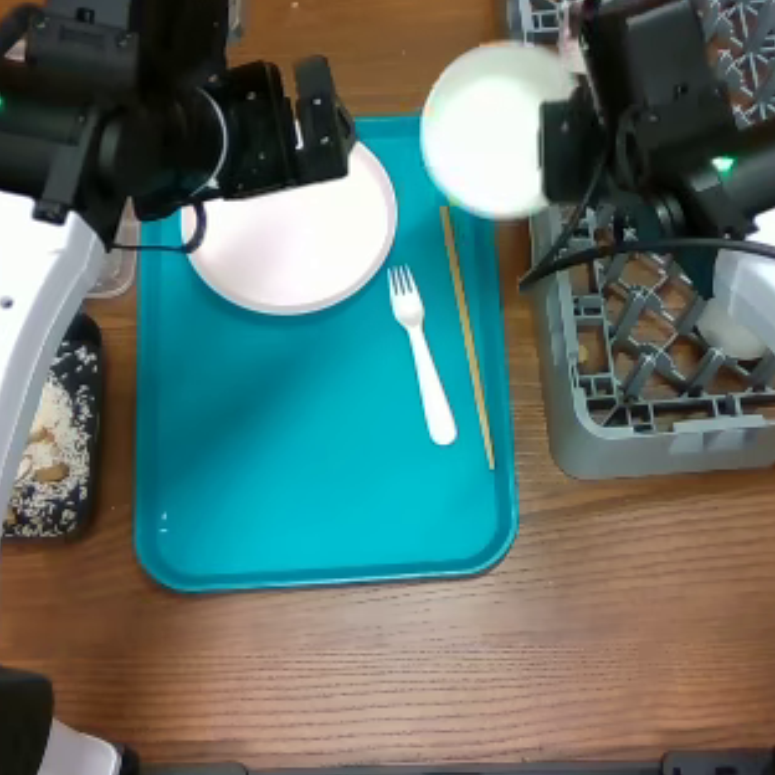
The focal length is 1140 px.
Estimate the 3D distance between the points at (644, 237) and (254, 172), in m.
0.21
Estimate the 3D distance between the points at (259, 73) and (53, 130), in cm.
18.0
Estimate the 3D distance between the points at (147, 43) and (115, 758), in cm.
42.0
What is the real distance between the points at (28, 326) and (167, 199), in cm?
21.1
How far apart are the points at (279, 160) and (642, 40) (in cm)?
19.6
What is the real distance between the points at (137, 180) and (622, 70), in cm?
26.3
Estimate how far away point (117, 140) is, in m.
0.45
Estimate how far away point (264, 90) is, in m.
0.60
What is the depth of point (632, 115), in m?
0.60
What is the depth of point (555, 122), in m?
0.70
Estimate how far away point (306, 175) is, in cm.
61.8
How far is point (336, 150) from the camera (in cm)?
61.0
